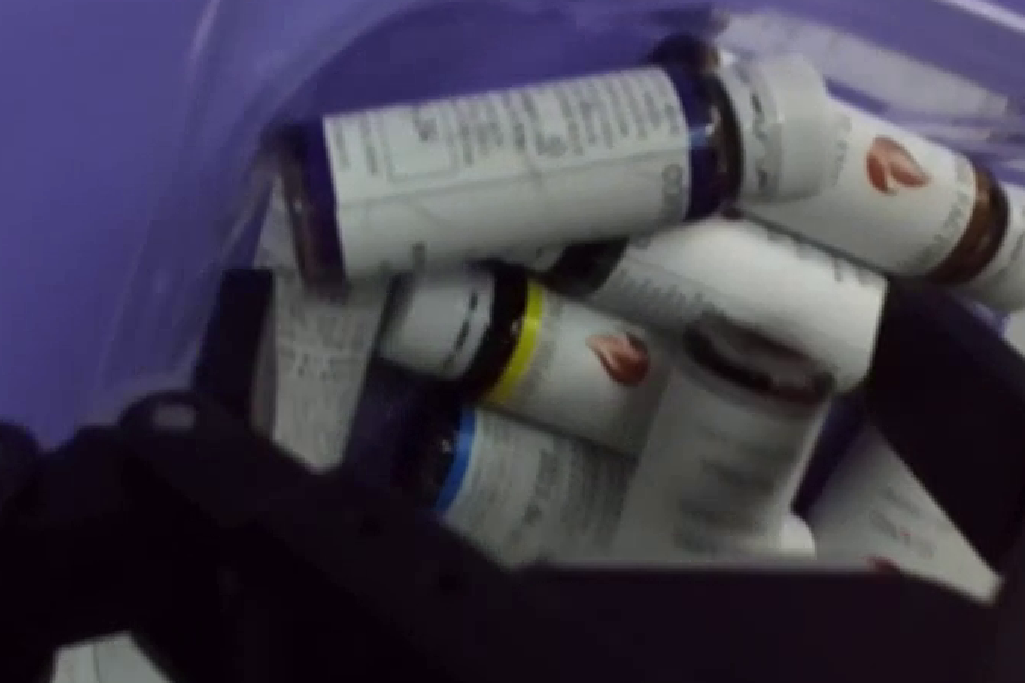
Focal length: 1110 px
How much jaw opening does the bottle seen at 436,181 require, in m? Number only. 0.023
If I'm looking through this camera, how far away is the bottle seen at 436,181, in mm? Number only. 155
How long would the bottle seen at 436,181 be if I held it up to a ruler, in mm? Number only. 78
